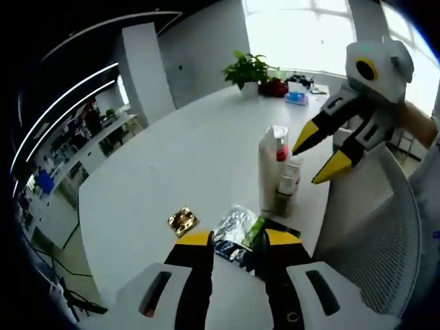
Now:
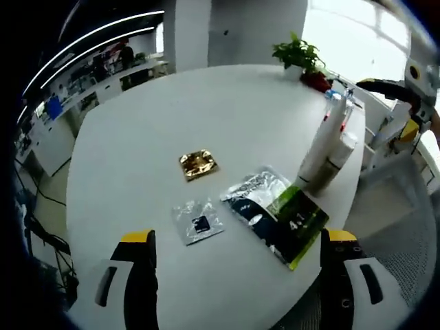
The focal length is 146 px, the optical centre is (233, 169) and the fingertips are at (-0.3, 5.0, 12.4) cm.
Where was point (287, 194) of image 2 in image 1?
[256, 226]
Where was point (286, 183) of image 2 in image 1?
[254, 217]
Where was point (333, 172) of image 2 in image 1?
[287, 199]
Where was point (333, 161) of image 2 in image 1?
[282, 190]
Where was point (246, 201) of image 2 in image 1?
[224, 243]
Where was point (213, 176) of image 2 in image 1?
[196, 228]
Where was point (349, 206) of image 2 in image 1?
[322, 216]
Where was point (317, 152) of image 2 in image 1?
[263, 187]
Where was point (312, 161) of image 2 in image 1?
[263, 195]
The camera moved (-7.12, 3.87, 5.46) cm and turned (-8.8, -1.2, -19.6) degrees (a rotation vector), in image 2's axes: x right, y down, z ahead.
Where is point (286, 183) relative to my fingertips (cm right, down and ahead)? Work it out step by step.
In image 1: (254, 217)
Lens distortion: small
Corrected for the turn = (254, 217) rotated by (8.8, 1.2, 19.6) degrees = (243, 198)
Disparity in x = 243 - 286 = -43 px
Pixels from centre = 243 - 233 = 10 px
Depth = (focal length * move right - pixels from centre * move ahead) / disparity = (146 * (-7.12) - 10 * 5.46) / (-43) = (-1039.52 - 54.6) / (-43) = -1094.12 / (-43) = 25.4 cm
Right of the camera ≈ 9.7 cm
Down from the camera ≈ 2.7 cm
Offset = (right, down, depth) - fingertips = (9.7, 2.7, 25.4) - (-0.3, 5.0, 12.4) = (10.0, -2.3, 13.0) cm
Would the fingertips close on that exact spot? no
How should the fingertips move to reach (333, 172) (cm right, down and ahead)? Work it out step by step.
In image 1: (287, 199)
Lens distortion: too large to triangulate
Depth by eye ≈ 18.0 cm
Right of the camera ≈ 14.8 cm
Down from the camera ≈ 0.5 cm
Offset = (right, down, depth) - fingertips = (14.8, 0.5, 18.0) - (-0.3, 5.0, 12.4) = (15.1, -4.5, 5.6) cm
Would the fingertips close on that exact spot? no
